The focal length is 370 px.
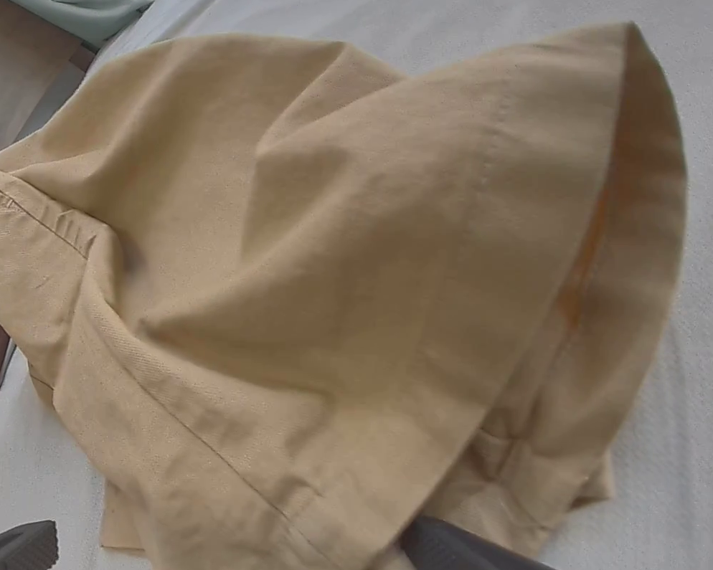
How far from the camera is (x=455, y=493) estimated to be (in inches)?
3.76

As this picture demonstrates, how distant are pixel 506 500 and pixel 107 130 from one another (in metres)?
0.23

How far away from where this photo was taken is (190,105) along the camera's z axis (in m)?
0.14

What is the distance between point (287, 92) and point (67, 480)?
0.864 ft

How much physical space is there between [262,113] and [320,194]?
0.06 meters

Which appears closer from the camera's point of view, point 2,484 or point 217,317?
point 217,317

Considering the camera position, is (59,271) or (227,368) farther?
(59,271)

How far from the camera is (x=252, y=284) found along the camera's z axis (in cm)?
9.1

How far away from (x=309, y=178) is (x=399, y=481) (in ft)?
0.25

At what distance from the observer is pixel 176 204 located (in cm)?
15.2

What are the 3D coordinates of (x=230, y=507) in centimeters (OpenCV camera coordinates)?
(-2.9, 5.6, 7.9)

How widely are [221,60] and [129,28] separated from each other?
122.5 centimetres

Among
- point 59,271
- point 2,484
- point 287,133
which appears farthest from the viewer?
point 2,484

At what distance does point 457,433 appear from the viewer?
3.12 inches

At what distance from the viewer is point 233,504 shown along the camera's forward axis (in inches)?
3.10

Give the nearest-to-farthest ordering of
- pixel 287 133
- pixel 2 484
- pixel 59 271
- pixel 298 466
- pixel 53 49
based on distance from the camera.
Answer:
1. pixel 298 466
2. pixel 287 133
3. pixel 59 271
4. pixel 2 484
5. pixel 53 49

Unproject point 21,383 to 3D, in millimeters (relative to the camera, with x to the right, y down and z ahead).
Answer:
(-341, 96, 269)

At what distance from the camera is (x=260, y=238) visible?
0.348ft

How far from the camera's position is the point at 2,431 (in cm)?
25.1

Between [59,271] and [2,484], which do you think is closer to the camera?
[59,271]

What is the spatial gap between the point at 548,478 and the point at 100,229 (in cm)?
20.6

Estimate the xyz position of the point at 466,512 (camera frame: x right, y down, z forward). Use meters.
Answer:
(0.034, 0.059, 0.093)

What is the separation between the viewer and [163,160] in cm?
15.1
